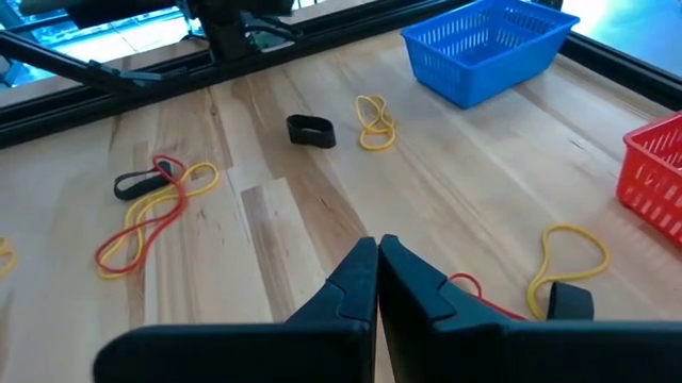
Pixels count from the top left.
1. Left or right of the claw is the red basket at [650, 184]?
right
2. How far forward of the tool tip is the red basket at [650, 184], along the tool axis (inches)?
4.9
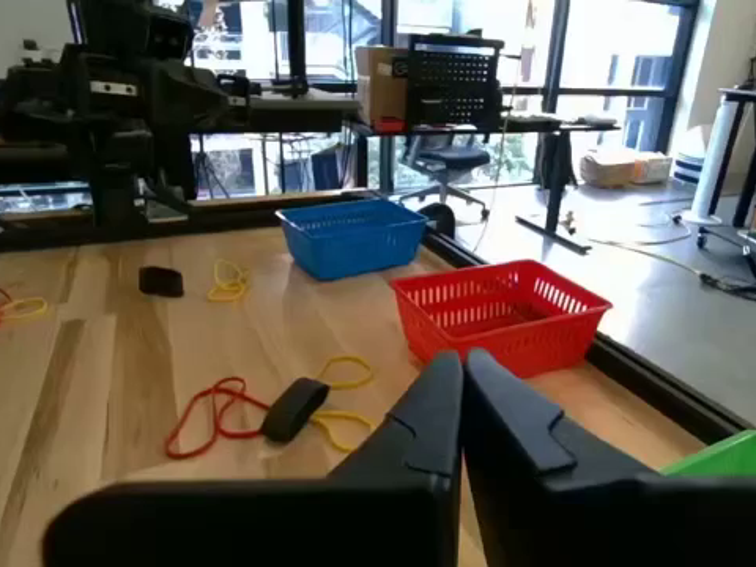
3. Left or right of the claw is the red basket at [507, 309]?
right
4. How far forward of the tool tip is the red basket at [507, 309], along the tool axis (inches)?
14.1
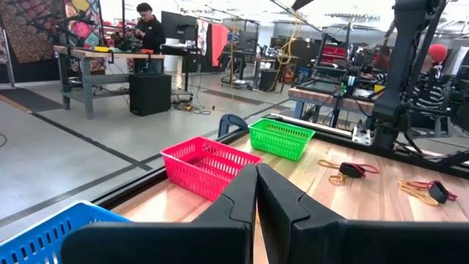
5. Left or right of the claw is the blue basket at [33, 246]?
left
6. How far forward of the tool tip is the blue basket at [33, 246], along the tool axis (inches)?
3.0
